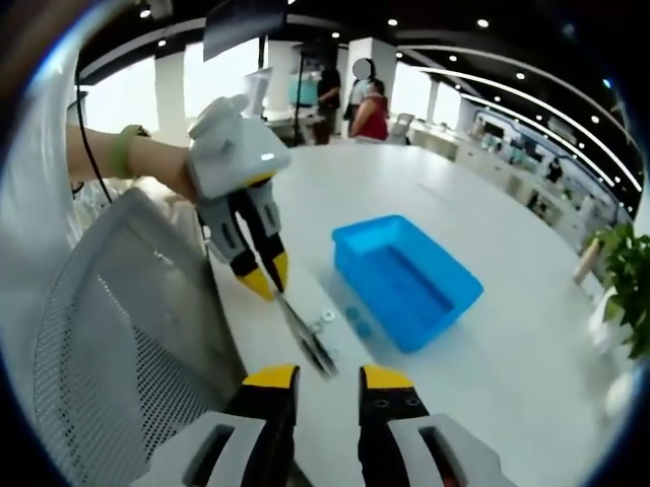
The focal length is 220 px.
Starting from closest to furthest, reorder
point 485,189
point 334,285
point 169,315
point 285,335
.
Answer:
point 169,315, point 285,335, point 334,285, point 485,189

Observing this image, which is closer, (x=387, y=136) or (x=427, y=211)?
(x=427, y=211)

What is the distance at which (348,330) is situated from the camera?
8.89 inches

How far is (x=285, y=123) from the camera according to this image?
176.0 centimetres

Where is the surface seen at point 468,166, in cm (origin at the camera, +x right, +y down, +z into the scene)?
(171.1, -113.5, 203.5)

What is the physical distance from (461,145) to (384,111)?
1.301 m

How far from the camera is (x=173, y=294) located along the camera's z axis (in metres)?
0.187

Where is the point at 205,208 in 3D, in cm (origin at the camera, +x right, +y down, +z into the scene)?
(-11.0, -4.7, 16.8)

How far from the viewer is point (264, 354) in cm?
19.6

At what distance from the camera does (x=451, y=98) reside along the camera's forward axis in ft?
12.646

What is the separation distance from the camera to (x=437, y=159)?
90.5 cm

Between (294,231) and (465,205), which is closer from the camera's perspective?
(294,231)

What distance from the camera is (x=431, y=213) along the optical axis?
447 mm

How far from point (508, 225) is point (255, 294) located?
684 mm

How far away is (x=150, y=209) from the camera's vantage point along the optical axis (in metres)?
0.194

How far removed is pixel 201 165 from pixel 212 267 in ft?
0.597

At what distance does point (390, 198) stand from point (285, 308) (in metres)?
0.368

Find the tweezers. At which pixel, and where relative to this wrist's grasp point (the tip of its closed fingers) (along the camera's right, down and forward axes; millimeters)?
(304, 340), offset (-29, 21, 85)
